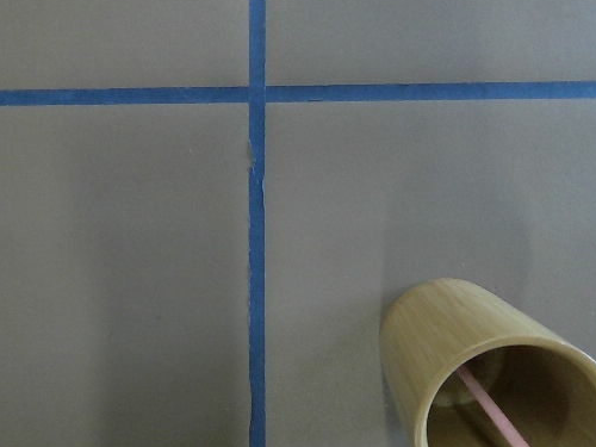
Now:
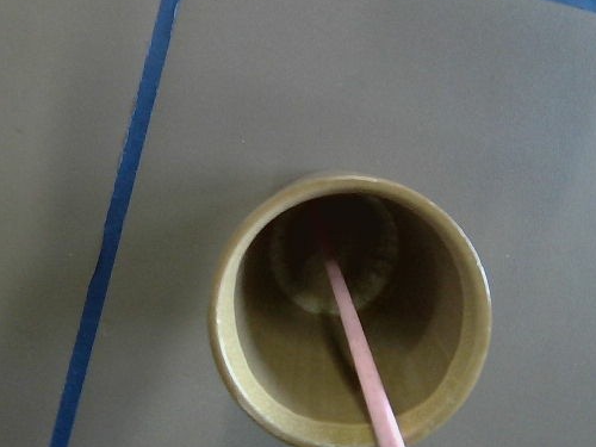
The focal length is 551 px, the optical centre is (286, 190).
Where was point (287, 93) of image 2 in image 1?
[372, 228]
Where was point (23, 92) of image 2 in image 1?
[154, 284]
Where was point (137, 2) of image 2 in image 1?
[230, 188]
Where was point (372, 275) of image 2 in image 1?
[486, 363]
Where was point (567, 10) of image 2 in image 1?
[582, 102]
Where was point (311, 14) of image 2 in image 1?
[375, 160]
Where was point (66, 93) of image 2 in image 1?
[190, 276]
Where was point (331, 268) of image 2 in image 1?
[468, 380]
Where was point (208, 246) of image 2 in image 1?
[340, 371]
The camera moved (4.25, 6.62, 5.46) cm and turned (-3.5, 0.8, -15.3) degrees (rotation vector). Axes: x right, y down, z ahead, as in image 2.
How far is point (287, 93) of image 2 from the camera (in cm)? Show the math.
Match in image 1: (372, 228)
Lens distortion: small
Corrected for the turn = (372, 228) rotated by (3.5, -0.8, 15.3) degrees = (355, 215)
Disparity in y = 215 - 93 = 122 px
Pixels from centre = 215 - 190 = 25 px
Depth = (focal length · move down - pixels from centre · move ahead) / disparity = (551 · 6.62 - 25 · 5.46) / 122 = (3647.62 - 136.5) / 122 = 3511.12 / 122 = 28.8 cm
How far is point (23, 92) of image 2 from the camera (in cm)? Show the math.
Match in image 1: (154, 284)
Lens distortion: small
Corrected for the turn = (154, 284) rotated by (3.5, -0.8, 15.3) degrees = (131, 211)
Disparity in y = 211 - 92 = 119 px
Pixels from centre = 211 - 190 = 21 px
Depth = (focal length · move down - pixels from centre · move ahead) / disparity = (551 · 6.62 - 21 · 5.46) / 119 = (3647.62 - 114.66) / 119 = 3532.96 / 119 = 29.7 cm
